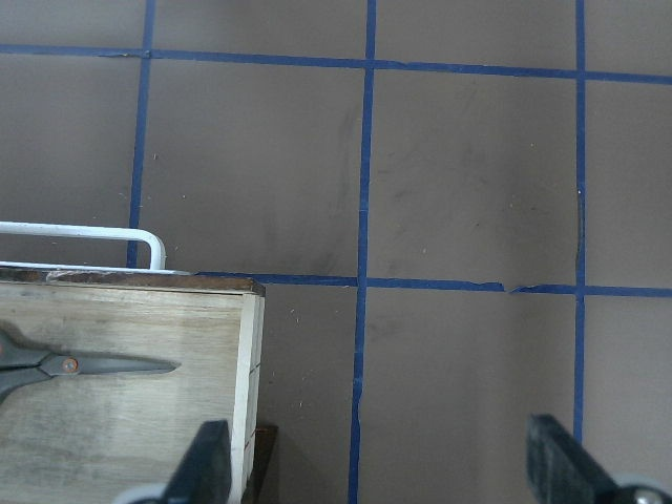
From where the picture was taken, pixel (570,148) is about 0.535 m away.
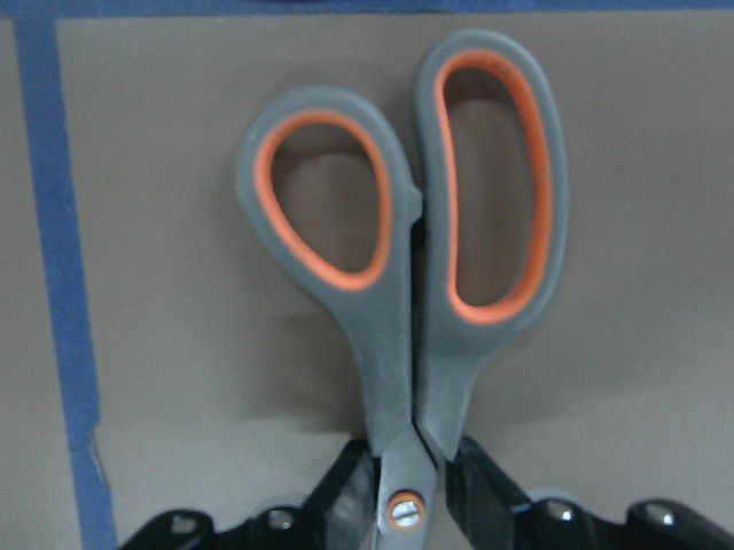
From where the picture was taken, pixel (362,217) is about 0.128 m away.
